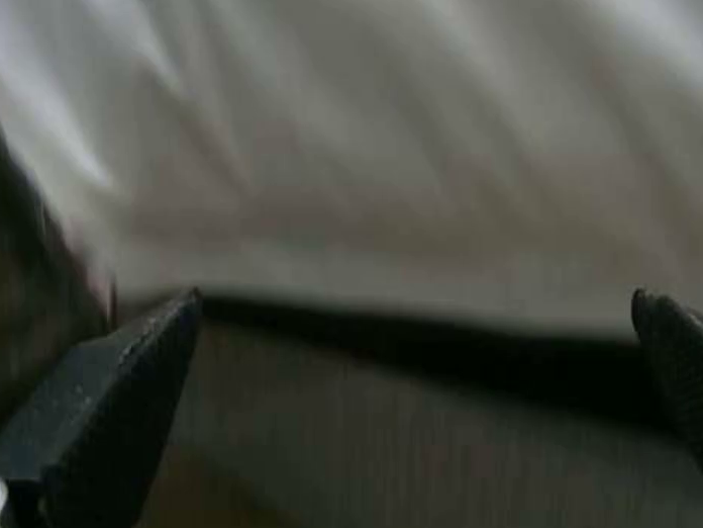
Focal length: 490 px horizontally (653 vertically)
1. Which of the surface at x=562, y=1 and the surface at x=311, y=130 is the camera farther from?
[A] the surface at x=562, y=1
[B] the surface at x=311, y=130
[B] the surface at x=311, y=130
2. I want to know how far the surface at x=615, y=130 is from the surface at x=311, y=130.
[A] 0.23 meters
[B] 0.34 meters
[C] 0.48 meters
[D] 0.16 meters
[D] 0.16 meters
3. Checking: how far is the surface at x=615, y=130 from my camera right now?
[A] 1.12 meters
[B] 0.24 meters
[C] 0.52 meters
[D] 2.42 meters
[B] 0.24 meters
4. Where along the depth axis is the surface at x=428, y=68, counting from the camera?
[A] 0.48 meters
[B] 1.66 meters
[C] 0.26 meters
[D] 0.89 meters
[C] 0.26 meters
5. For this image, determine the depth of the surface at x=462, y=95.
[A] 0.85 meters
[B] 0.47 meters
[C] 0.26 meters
[C] 0.26 meters
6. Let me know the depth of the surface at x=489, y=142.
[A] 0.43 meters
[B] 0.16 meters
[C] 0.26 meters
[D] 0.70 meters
[C] 0.26 meters
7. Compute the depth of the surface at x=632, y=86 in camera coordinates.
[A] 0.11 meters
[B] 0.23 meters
[B] 0.23 meters
